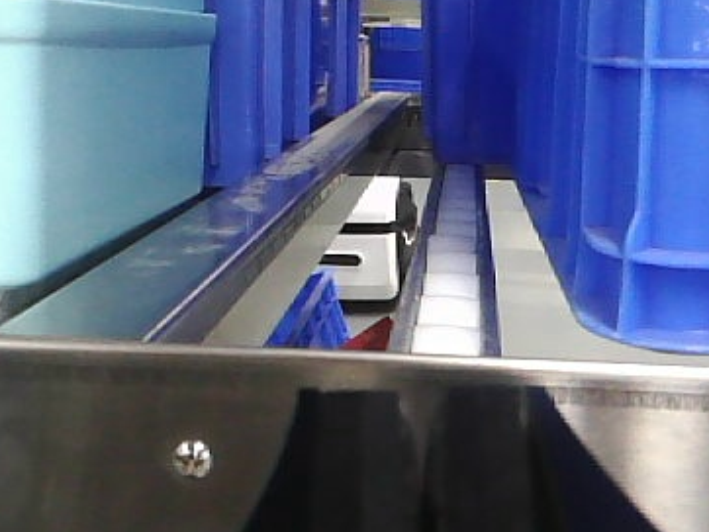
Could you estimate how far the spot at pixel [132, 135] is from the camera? Depth: 43.3cm.
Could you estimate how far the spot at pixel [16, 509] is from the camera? Depth: 23.6cm.
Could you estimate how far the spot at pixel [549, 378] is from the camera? Depth: 22.4cm.
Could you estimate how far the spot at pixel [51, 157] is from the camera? Depth: 35.2cm.
